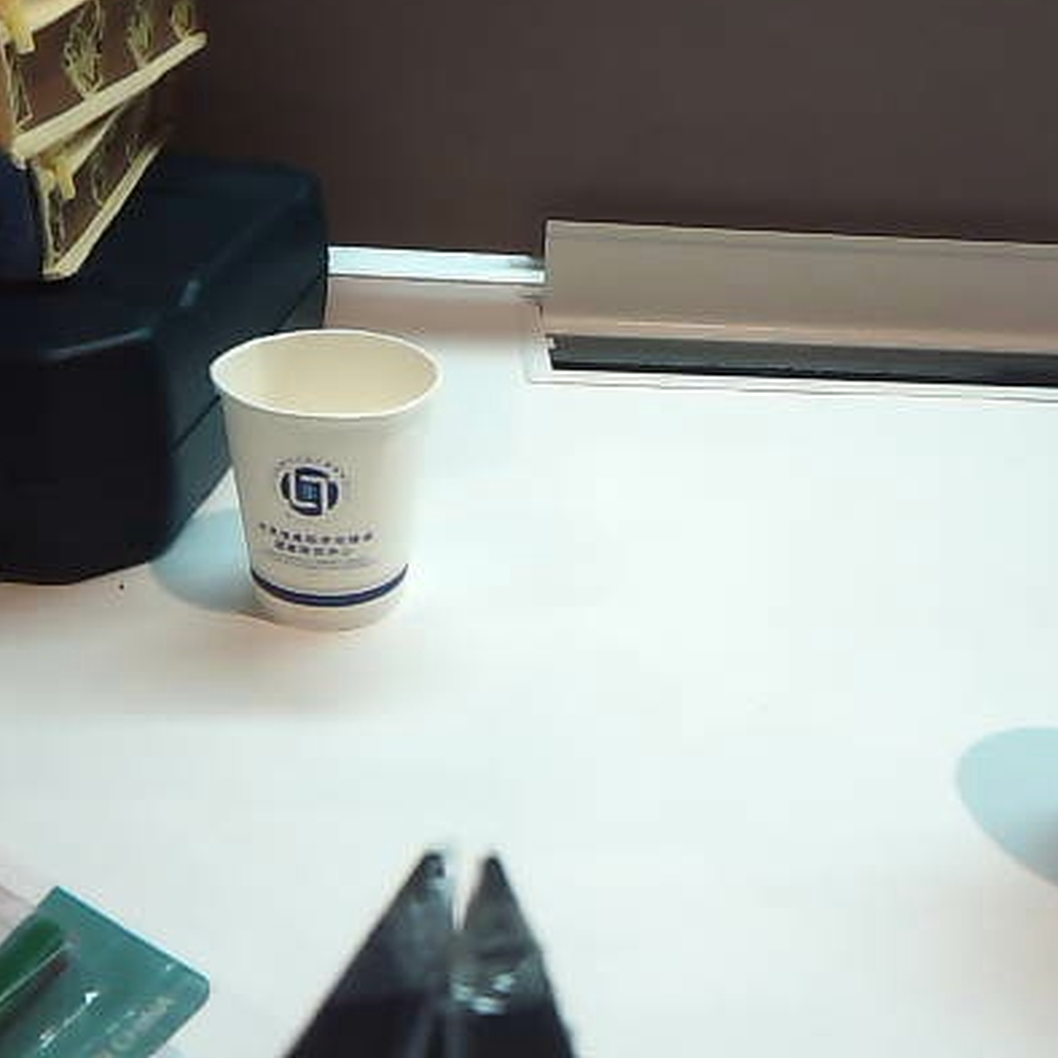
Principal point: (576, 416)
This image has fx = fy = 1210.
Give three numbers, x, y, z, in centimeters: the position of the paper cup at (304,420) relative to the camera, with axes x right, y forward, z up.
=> -8.2, 36.9, -0.1
